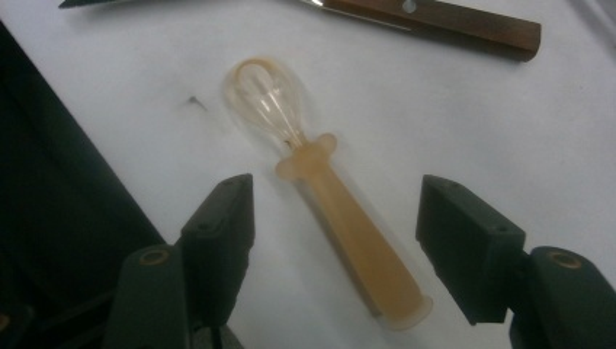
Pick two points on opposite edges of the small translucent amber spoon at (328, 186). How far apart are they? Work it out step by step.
True size ~ 13.8 cm
Endpoints: (239, 64), (423, 316)
Apparent size = sqrt((423 - 239)**2 + (316 - 64)**2) = 312 px
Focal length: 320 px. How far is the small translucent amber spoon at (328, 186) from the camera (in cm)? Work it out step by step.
Depth = focal length * true size / apparent size = 320 * 13.8 / 312 = 14.2 cm
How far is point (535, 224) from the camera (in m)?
0.142
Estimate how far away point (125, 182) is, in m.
0.136
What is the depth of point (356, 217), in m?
0.135
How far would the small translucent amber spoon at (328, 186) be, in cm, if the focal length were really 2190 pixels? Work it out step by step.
Depth = focal length * true size / apparent size = 2190 * 13.8 / 312 = 96.9 cm
